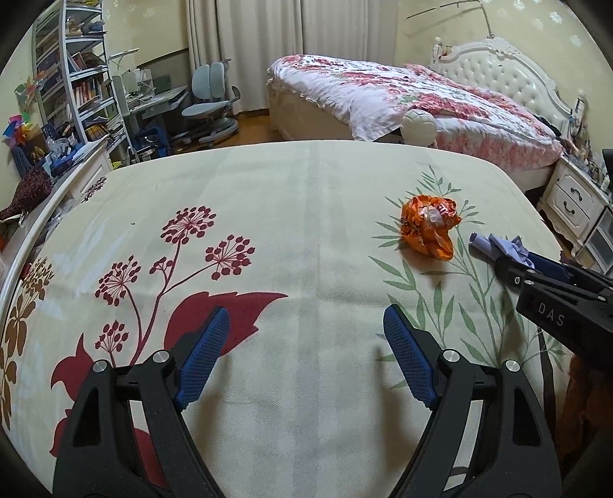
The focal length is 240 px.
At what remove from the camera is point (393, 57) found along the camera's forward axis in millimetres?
2217

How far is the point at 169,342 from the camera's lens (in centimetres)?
12.3

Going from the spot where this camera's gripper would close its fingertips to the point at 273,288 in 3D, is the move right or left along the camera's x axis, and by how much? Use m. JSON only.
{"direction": "left", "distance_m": 0.022}

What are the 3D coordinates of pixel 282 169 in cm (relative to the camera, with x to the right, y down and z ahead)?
(-2.7, -8.8, 25.5)

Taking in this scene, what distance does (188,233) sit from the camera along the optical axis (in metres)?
0.19

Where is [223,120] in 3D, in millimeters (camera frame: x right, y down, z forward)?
(-841, -1272, 2025)

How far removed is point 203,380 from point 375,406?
8.4cm

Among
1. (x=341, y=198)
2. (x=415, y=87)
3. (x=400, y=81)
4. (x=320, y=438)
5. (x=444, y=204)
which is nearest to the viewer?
(x=320, y=438)

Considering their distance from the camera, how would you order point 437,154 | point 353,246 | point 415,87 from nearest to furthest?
point 353,246
point 437,154
point 415,87

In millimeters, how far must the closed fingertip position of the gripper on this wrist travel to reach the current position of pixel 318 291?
20

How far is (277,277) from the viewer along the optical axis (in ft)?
0.51

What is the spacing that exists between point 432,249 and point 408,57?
3467 mm

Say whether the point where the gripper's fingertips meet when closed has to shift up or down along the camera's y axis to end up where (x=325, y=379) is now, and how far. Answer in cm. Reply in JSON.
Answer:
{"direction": "down", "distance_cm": 3.4}

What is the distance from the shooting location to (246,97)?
7.316ft

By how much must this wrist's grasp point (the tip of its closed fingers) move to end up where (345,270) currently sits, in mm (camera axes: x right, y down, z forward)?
(26, -19, 28)

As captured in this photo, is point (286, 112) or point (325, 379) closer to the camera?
point (325, 379)

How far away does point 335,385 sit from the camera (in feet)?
0.35

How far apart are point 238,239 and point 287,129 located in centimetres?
171.3

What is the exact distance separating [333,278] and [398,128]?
511mm

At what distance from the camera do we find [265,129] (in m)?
2.07

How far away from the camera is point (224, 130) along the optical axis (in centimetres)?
193.1

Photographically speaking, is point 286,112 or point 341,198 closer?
point 341,198

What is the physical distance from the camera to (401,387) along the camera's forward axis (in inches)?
4.07

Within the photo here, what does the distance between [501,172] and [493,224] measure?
0.18 m

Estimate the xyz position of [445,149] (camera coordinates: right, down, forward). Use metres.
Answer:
(0.398, -0.282, 0.554)

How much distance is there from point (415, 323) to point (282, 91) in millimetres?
1599

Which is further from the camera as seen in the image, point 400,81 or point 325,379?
point 400,81
